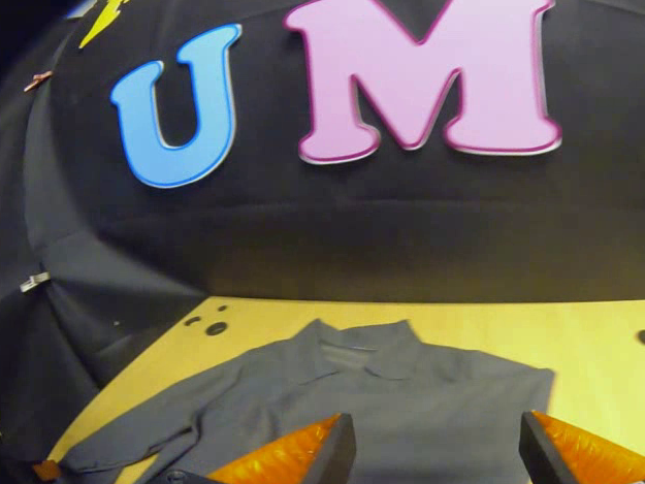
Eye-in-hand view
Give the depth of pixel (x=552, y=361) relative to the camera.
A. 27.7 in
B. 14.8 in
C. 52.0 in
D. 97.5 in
B
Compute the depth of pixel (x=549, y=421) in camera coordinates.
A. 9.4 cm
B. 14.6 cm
A
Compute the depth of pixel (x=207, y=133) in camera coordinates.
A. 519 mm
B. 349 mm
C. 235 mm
A
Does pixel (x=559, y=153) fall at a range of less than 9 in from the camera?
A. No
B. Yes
A
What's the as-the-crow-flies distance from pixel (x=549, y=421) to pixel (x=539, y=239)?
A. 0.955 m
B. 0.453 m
B
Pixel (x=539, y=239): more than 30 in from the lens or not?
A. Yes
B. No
B
